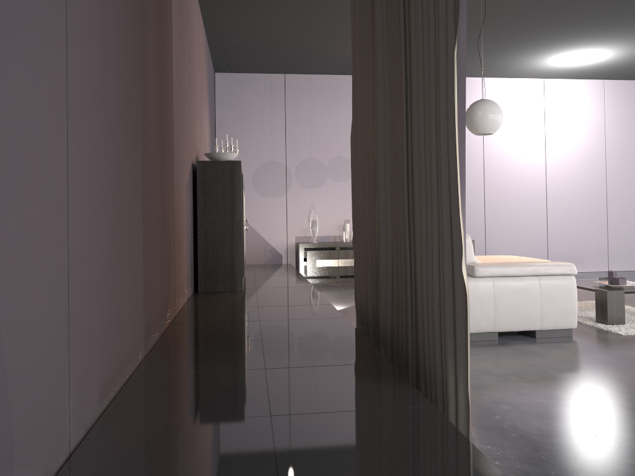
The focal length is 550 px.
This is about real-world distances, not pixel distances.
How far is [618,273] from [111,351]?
839 cm

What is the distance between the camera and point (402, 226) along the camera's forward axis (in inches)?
100

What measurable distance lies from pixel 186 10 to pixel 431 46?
2.71 m

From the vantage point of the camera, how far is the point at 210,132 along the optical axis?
22.4ft

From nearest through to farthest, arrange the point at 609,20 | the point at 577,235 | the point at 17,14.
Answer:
the point at 17,14
the point at 609,20
the point at 577,235

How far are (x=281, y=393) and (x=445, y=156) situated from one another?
100 centimetres

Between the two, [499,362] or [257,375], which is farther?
[499,362]

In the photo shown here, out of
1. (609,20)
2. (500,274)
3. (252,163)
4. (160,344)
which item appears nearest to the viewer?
(160,344)

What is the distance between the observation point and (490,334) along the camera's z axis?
3895 mm

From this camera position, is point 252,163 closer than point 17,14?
No

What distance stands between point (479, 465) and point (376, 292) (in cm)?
183

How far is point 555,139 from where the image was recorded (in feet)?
27.8

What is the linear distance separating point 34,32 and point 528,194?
8177 millimetres

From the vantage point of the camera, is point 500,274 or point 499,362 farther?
point 500,274

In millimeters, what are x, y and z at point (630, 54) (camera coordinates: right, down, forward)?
(4148, -2070, 7283)

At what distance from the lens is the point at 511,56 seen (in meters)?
7.26

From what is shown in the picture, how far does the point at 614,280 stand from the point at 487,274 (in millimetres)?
1543

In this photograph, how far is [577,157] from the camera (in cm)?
851

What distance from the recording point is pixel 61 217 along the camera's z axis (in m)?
1.33

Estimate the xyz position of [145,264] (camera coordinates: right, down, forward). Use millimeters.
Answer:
(-752, 237, 2401)

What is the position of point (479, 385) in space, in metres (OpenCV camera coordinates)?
(0.84, 0.91, 2.85)

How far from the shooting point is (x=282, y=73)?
7935 mm

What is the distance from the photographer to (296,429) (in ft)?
4.94
